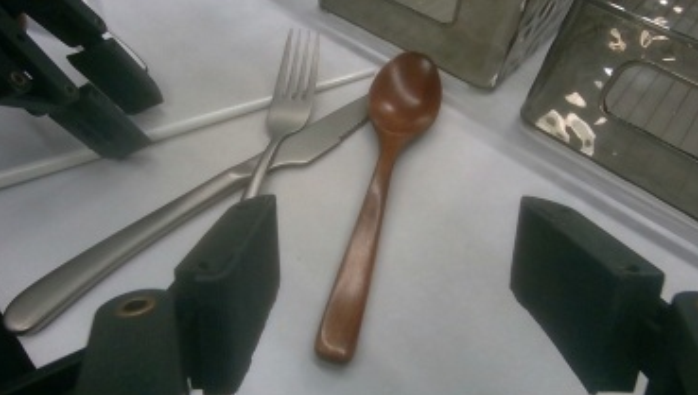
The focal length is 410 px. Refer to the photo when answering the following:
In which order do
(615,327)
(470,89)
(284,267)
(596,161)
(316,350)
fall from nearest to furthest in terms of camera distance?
(615,327) < (316,350) < (284,267) < (596,161) < (470,89)

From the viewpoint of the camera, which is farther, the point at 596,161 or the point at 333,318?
the point at 596,161

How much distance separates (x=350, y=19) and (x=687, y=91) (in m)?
0.204

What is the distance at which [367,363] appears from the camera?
15.9 centimetres

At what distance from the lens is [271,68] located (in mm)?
264

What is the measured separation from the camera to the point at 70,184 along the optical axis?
0.206 metres

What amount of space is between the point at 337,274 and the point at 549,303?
0.102 m

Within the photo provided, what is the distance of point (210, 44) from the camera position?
0.277 meters

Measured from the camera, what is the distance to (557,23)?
28.0 centimetres

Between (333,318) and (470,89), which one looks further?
(470,89)

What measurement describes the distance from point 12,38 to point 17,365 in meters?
0.120

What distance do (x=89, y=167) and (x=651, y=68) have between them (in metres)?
0.268

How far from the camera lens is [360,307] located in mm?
166

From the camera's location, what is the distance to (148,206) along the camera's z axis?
7.84 inches

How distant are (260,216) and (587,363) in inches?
2.76

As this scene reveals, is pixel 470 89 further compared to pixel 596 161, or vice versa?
pixel 470 89

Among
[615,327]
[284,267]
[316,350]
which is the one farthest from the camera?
[284,267]

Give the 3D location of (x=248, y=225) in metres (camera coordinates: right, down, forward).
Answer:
(-0.021, 0.006, 0.085)

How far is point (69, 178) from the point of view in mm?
208

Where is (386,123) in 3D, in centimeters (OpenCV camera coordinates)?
(2.0, -3.9, 22.0)

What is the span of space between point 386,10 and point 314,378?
22.1 centimetres

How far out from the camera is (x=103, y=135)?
0.193 metres

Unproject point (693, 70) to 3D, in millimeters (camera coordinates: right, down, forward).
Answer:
(140, -51, 162)
